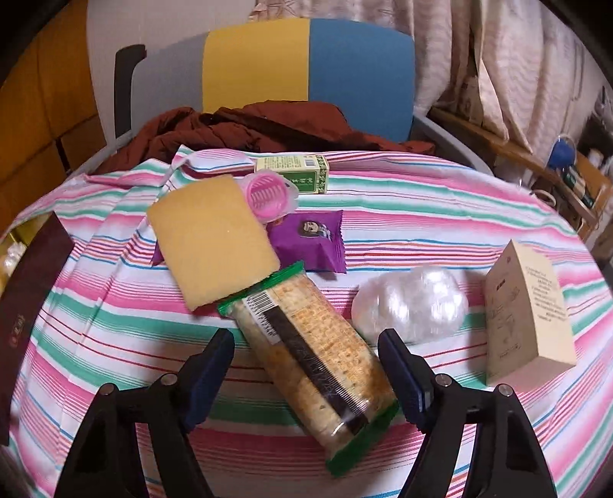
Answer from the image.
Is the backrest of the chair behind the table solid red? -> No, the backrest has grey, yellow and blue sections.
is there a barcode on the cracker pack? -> Yes, there's a black-and-white barcode on its wrapper.
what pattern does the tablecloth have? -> It has stripes in pink, green, blue and white.
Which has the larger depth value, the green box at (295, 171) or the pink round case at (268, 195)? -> the green box
